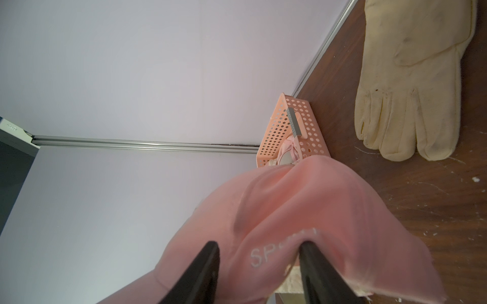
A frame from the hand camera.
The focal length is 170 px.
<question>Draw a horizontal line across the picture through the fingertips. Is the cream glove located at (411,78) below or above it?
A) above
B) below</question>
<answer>A</answer>
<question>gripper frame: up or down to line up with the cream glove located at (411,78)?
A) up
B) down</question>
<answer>A</answer>
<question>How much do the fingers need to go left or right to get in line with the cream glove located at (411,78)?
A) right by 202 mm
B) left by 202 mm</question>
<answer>A</answer>
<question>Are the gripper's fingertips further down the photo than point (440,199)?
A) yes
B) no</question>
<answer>A</answer>
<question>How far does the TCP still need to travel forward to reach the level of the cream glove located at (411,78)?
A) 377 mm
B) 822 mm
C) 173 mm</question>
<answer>C</answer>
